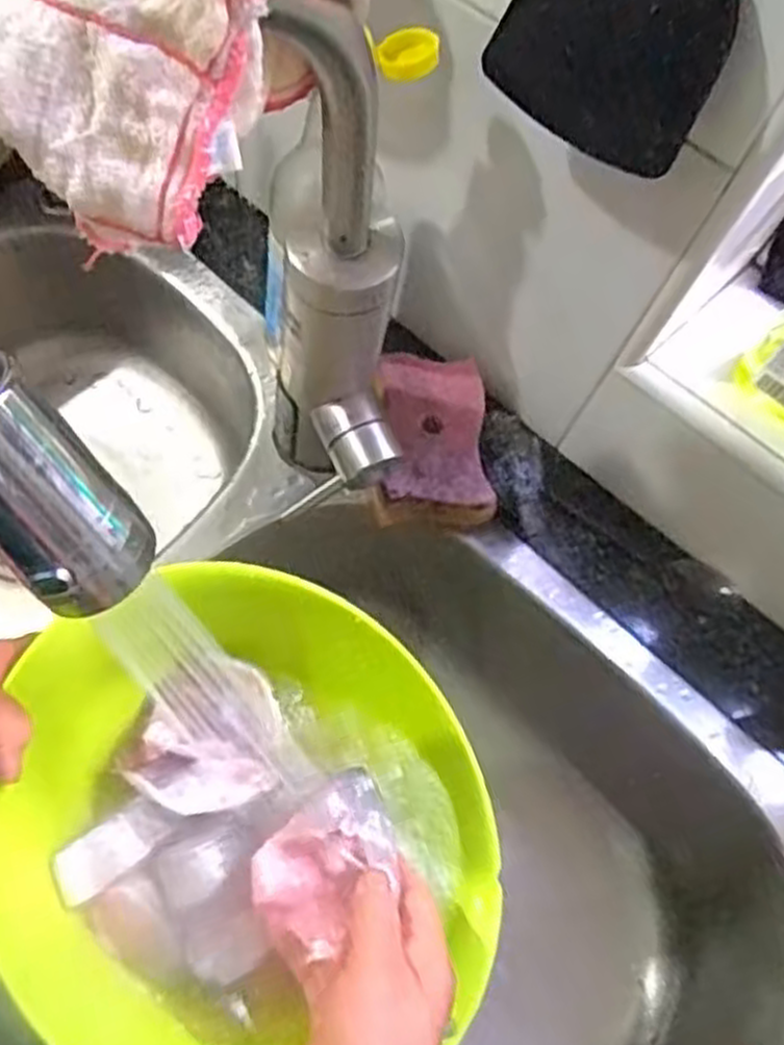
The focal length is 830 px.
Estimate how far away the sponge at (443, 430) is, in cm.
54.9
